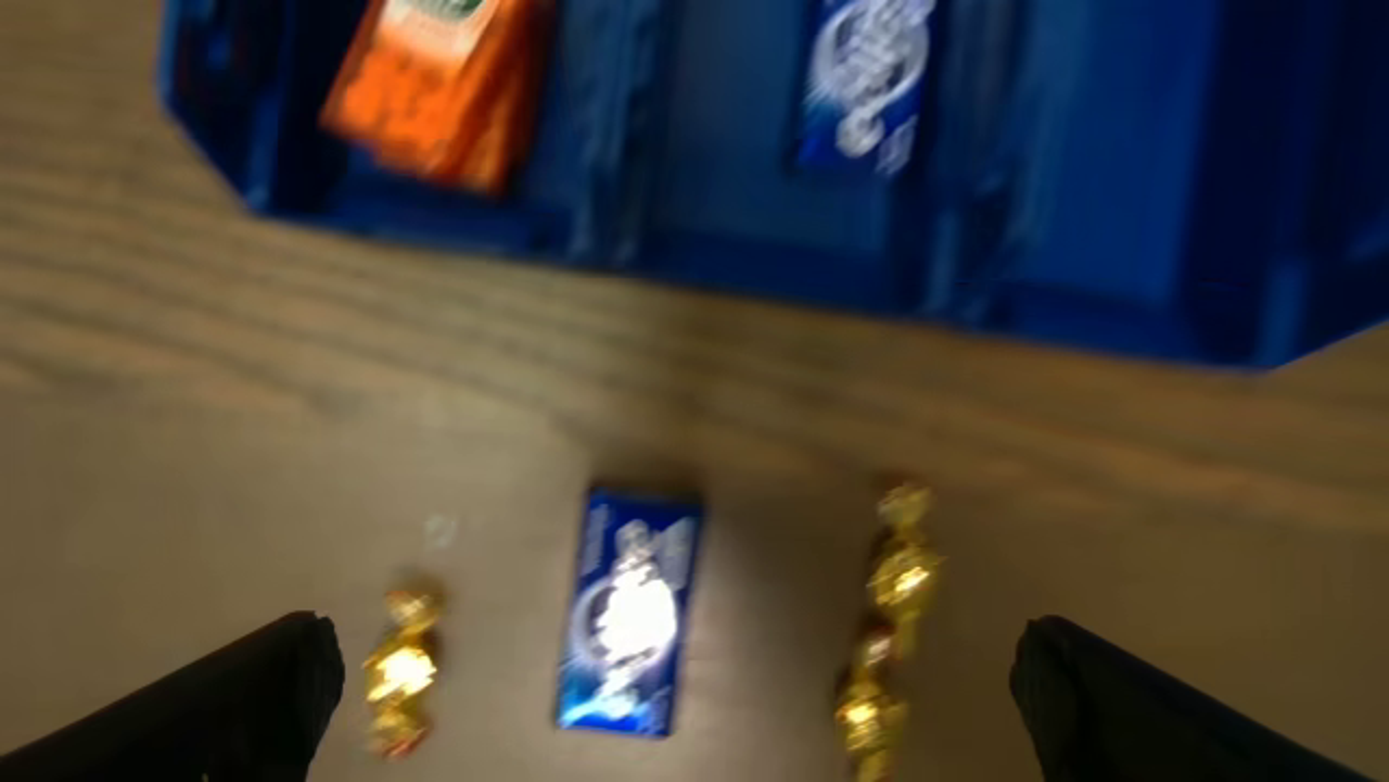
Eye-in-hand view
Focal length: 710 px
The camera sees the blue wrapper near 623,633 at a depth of 22.0 centimeters.
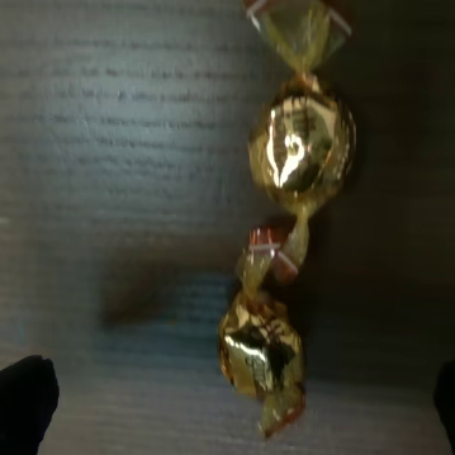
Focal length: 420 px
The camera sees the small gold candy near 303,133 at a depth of 8.4 centimeters.
